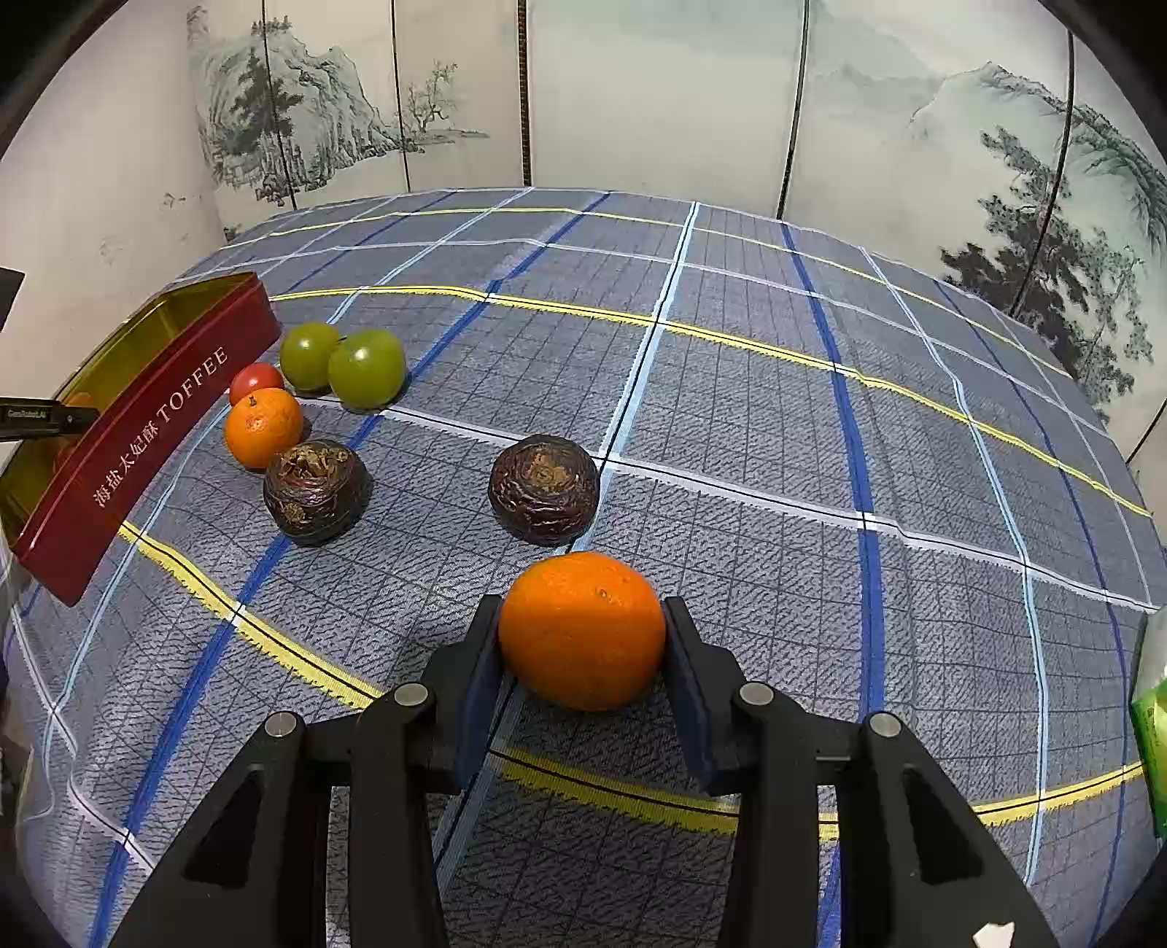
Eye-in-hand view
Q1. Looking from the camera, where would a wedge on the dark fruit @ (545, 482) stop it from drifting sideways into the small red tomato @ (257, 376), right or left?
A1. Left

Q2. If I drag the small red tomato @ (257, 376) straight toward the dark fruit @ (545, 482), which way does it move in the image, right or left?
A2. Right

